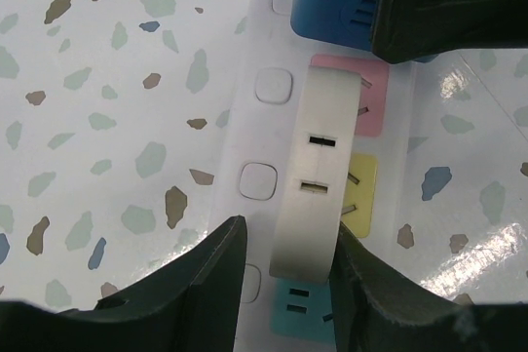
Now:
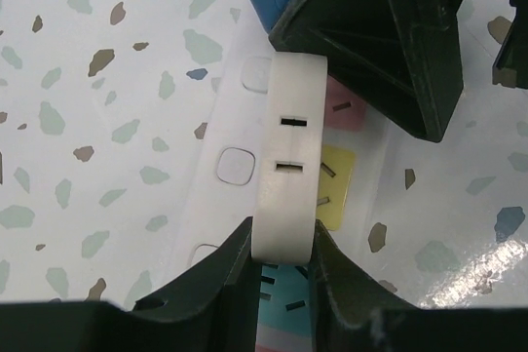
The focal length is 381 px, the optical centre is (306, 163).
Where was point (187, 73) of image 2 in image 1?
[140, 25]
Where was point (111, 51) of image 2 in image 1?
[68, 0]
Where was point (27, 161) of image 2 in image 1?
out of view
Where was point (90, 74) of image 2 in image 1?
[46, 21]
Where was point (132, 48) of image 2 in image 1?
out of view
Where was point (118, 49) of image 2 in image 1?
out of view
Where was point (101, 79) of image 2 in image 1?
[57, 27]
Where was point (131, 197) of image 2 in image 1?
[78, 141]
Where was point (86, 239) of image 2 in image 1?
[33, 179]
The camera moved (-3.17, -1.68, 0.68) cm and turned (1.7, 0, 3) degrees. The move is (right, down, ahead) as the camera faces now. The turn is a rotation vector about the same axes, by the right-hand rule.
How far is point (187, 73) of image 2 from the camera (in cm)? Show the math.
Same point in image 1: (140, 25)
Lens distortion: small
With the camera's turn undone = (140, 25) rotated by (-1.7, 0, -3) degrees = (135, 46)
Disparity in x = 135 - 187 = -52 px
Pixels from centre = 135 - 306 = -171 px
Depth = (focal length * move right - pixels from centre * move ahead) / disparity = (381 * (-3.17) - (-171) * 0.68) / (-52) = (-1207.77 - (-116.28)) / (-52) = -1091.49 / (-52) = 21.0 cm
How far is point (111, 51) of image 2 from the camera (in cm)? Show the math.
Same point in image 1: (68, 0)
Lens distortion: small
With the camera's turn undone = (68, 0) rotated by (-1.7, 0, -3) degrees = (63, 26)
Disparity in x = 63 - 111 = -48 px
Pixels from centre = 63 - 306 = -243 px
Depth = (focal length * move right - pixels from centre * move ahead) / disparity = (381 * (-3.17) - (-243) * 0.68) / (-48) = (-1207.77 - (-165.24)) / (-48) = -1042.53 / (-48) = 21.7 cm
